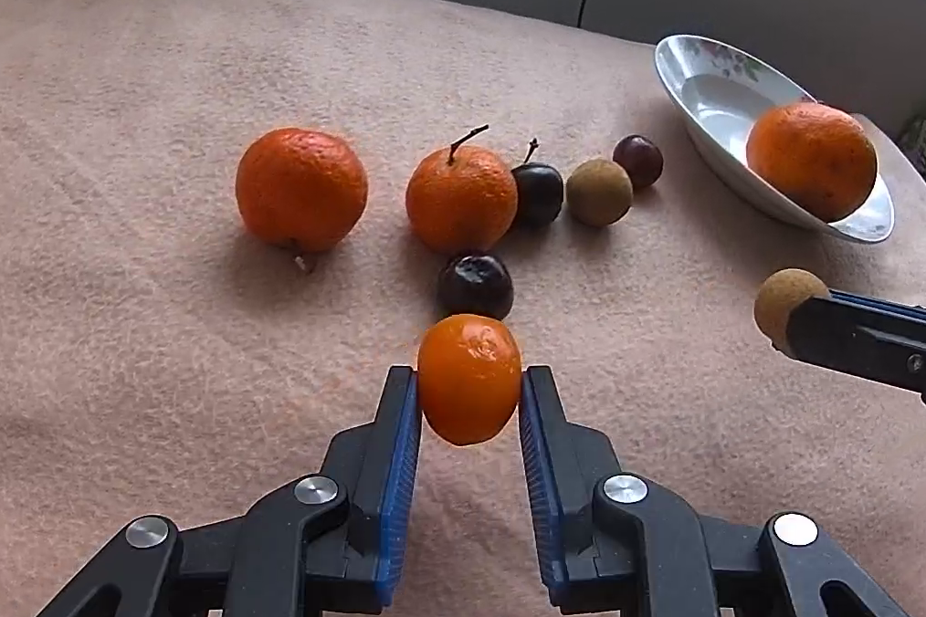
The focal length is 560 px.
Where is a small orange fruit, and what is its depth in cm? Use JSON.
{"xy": [468, 363], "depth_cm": 11.3}
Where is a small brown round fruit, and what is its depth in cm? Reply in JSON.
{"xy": [600, 190], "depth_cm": 21.1}
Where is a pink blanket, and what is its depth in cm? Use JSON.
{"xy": [42, 339], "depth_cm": 12.1}
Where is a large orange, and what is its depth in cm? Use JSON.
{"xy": [813, 153], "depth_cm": 22.6}
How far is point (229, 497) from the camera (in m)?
0.114
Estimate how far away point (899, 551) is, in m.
0.145
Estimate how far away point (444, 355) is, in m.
0.115
